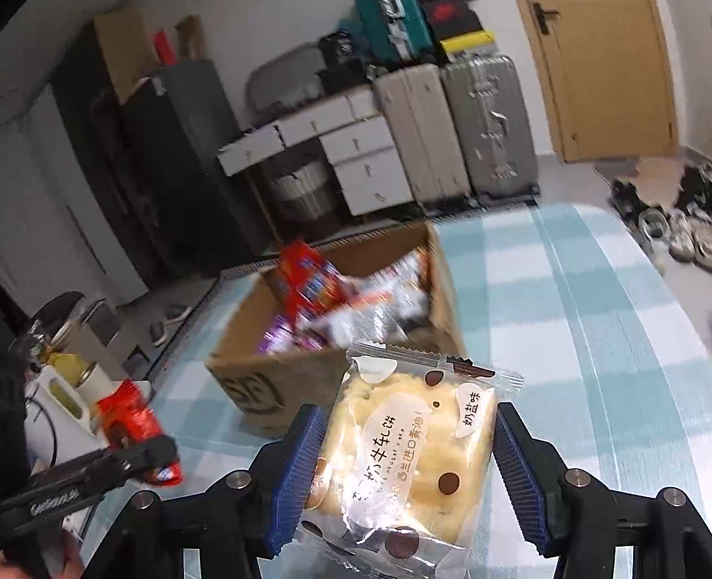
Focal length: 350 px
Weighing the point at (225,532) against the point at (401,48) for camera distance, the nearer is the point at (225,532).
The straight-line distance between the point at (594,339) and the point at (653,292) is 0.11 m.
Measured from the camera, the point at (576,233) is 0.44 m away.
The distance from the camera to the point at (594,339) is 0.28 m.
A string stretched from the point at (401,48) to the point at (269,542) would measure 2.01 m.
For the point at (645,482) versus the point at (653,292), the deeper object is the point at (653,292).
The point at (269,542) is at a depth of 0.06 m.
